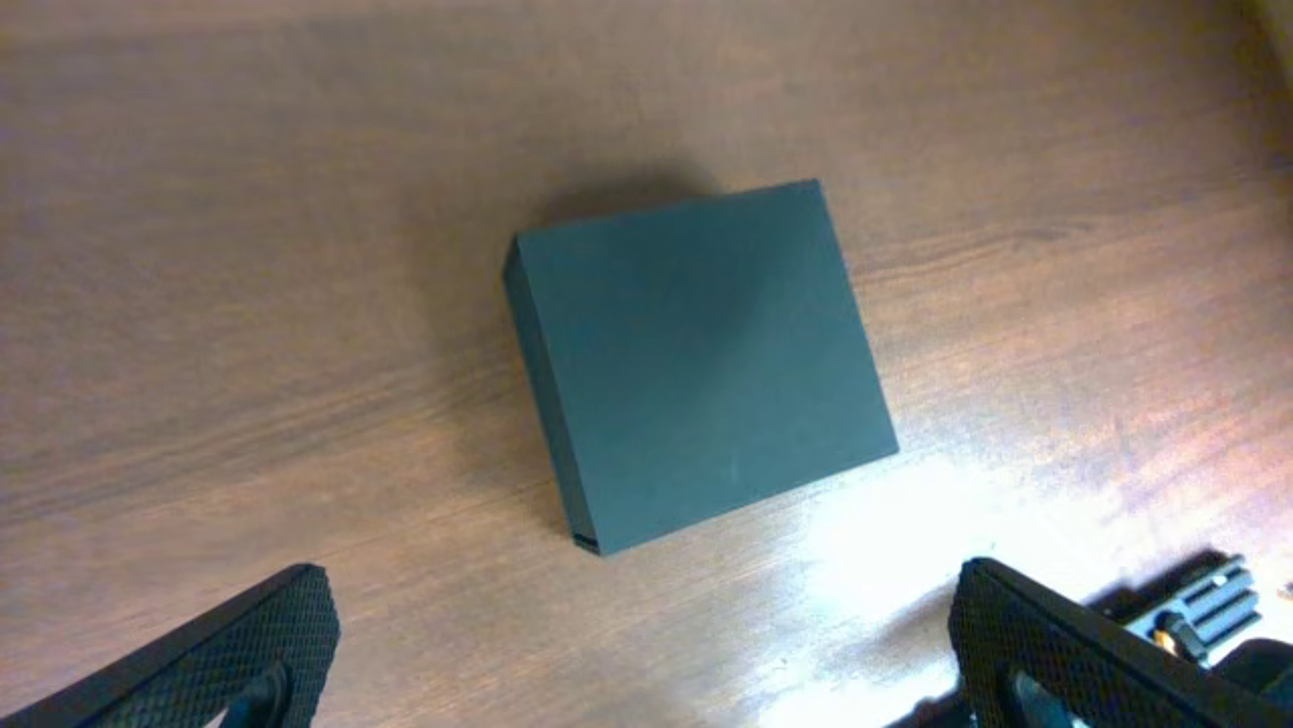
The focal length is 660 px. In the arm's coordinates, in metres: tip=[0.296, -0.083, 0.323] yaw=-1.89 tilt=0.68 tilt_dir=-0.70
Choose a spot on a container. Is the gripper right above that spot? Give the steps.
Container: pixel (695, 365)
Going straight down, the gripper lands at: (489, 504)
Error right in the picture ≈ 0.107 m
Error up in the picture ≈ 0.083 m
Picture right, in the arm's axes = (cos(yaw), sin(yaw)) = (cos(-1.89), sin(-1.89)) = (-0.314, -0.949)
Picture up, in the arm's axes = (-sin(yaw), cos(yaw)) = (0.949, -0.314)
Move = error right × picture right + error up × picture up = 0.107 × (-0.314, -0.949) + 0.083 × (0.949, -0.314) = (0.045, -0.128) m
Goal = tip + move = (0.296, -0.083) + (0.045, -0.128) = (0.341, -0.211) m
Distance to move = √(0.045² + (-0.128)²) = 0.136 m
Lined up (within 0.02 m)? 0.136 ≥ 0.02, so no
